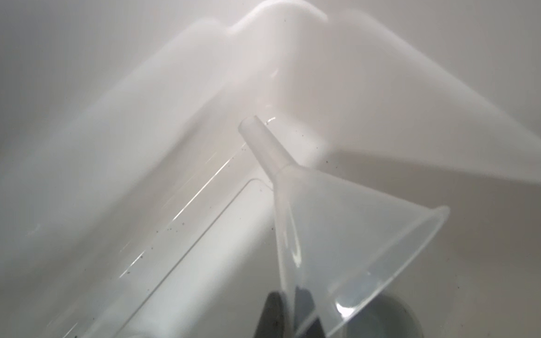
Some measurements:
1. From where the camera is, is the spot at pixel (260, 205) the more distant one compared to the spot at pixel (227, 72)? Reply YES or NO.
YES
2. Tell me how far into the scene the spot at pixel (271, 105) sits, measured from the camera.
235 millimeters
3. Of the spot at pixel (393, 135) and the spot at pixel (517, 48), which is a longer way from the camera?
the spot at pixel (393, 135)
